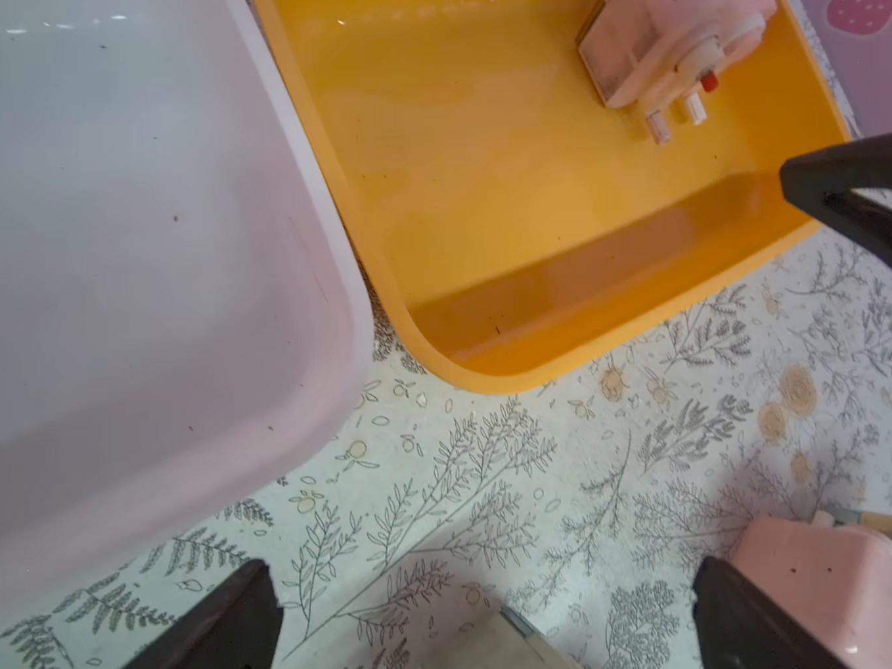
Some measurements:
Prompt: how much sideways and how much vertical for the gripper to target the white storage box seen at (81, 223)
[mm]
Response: 191 millimeters left, 34 millimeters up

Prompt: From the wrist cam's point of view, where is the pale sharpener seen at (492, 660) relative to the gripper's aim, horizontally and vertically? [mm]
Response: 1 millimeter left, 125 millimeters down

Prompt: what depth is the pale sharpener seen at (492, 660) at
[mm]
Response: Approx. 194 millimeters

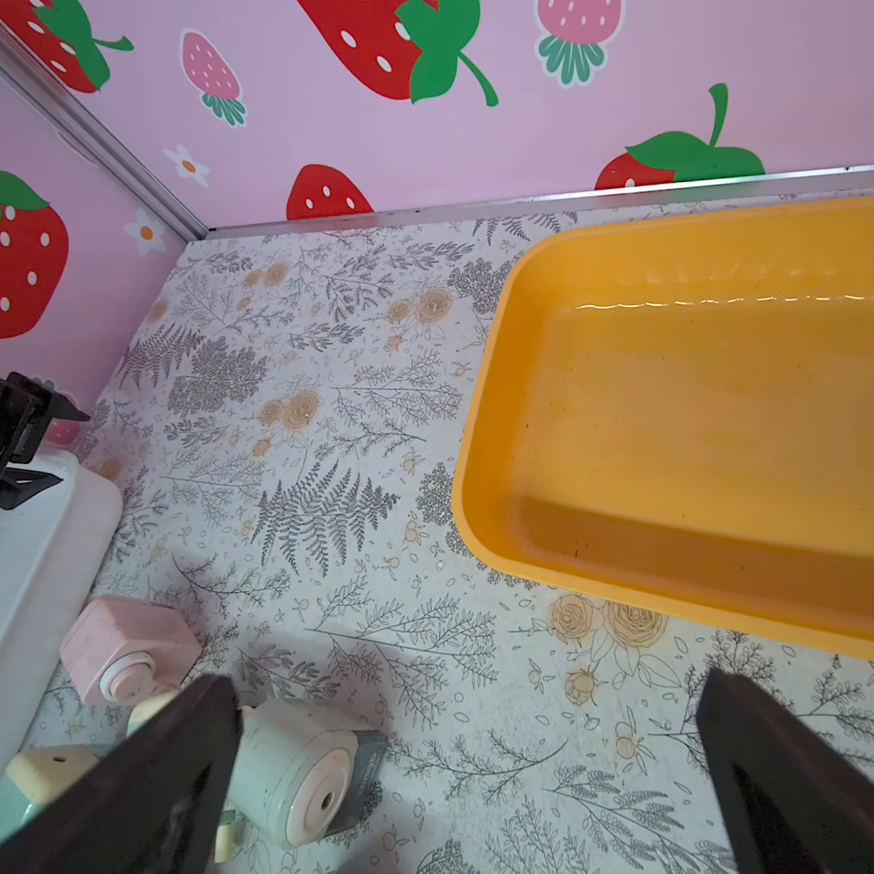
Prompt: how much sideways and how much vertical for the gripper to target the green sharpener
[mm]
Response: 94 millimeters left, 190 millimeters down

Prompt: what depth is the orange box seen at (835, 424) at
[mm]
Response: Approx. 319 millimeters

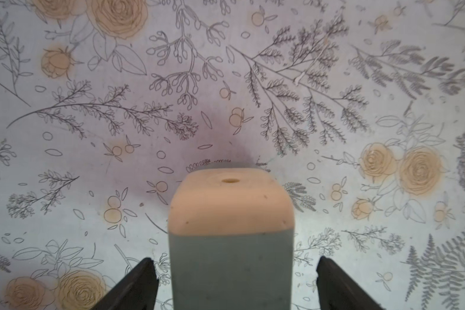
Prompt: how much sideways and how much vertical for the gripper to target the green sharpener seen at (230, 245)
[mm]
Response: 3 millimeters left, 23 millimeters up

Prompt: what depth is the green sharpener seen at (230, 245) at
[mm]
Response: Approx. 77 millimeters

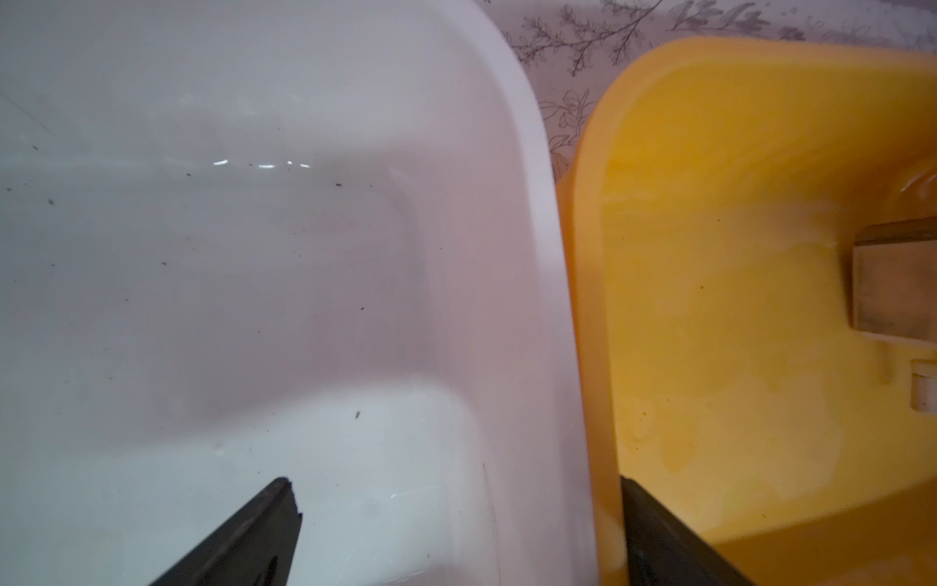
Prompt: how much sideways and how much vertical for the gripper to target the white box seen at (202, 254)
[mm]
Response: 98 millimeters left, 46 millimeters up

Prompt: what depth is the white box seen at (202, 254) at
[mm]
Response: Approx. 125 millimeters

